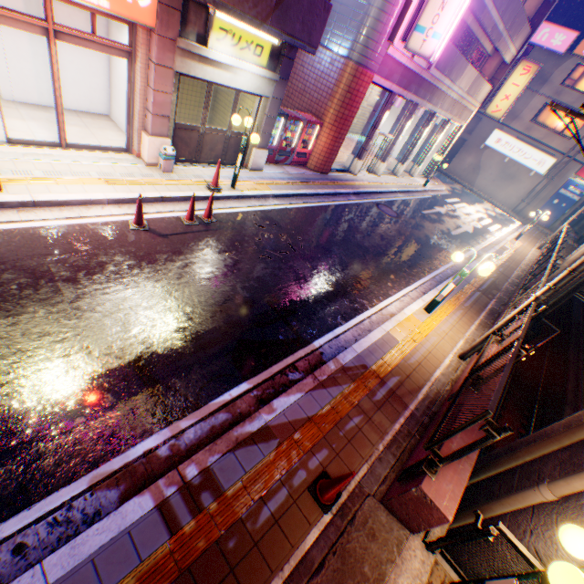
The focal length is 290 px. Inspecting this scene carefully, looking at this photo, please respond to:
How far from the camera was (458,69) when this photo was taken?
632 inches

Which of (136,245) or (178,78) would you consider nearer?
(136,245)

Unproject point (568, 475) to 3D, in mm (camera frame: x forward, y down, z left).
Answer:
(3770, 2374, -3575)

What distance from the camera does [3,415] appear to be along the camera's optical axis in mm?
3645

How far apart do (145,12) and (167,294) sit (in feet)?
21.2

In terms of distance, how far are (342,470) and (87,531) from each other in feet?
10.8

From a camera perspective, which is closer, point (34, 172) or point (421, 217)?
point (34, 172)

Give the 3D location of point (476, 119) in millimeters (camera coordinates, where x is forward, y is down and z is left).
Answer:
(29766, -17627, -18836)

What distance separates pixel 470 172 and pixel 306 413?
35318 mm

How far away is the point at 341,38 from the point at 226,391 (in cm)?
1416

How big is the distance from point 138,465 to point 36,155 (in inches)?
309

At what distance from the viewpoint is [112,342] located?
4.82 metres

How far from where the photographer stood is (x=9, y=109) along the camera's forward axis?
829 centimetres

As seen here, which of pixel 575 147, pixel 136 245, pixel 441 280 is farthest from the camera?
pixel 575 147

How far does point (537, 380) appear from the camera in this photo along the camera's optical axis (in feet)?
72.9

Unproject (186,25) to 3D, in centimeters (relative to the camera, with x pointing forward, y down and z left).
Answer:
(731, -668, 264)

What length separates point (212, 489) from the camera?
147 inches

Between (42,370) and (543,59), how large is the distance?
129 ft

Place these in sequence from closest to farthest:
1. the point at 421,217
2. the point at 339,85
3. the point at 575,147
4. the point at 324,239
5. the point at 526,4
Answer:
1. the point at 324,239
2. the point at 339,85
3. the point at 421,217
4. the point at 526,4
5. the point at 575,147

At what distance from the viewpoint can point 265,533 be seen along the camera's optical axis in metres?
3.61

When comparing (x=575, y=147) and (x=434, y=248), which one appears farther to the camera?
(x=575, y=147)

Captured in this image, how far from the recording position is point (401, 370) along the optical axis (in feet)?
21.9

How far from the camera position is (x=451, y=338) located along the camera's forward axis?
8375 millimetres
